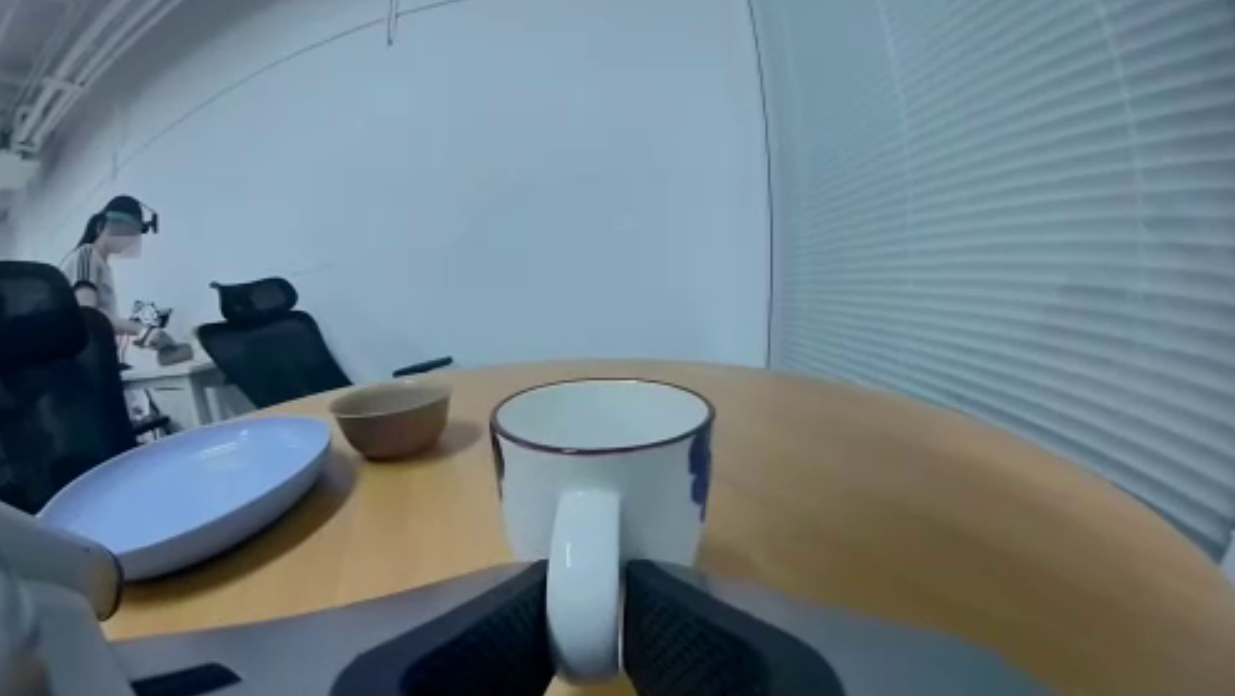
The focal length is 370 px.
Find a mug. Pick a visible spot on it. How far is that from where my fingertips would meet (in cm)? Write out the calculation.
Where the fingertips would meet: pixel (573, 550), depth ~ 10.7 cm
Mug: pixel (607, 461), depth ~ 10.4 cm
Ahead = object depth - fingertip depth = 10.4 - 10.7 = -0.3 cm
Right of the fingertips ~ 1.0 cm
Down from the fingertips ~ -2.8 cm
Straight-line distance = sqrt(ahead**2 + right**2 + down**2) = sqrt((-0.3)**2 + 1.0**2 + (-2.8)**2) = 3.0 cm
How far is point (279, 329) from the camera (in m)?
1.11
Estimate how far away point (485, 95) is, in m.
1.20
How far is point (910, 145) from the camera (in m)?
0.45
